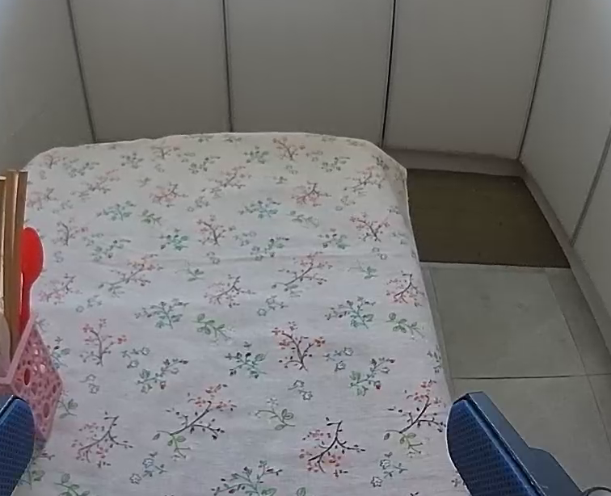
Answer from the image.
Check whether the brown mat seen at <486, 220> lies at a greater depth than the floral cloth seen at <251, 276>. yes
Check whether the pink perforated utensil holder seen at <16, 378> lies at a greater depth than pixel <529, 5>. no
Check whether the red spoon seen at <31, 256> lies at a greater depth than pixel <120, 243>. no
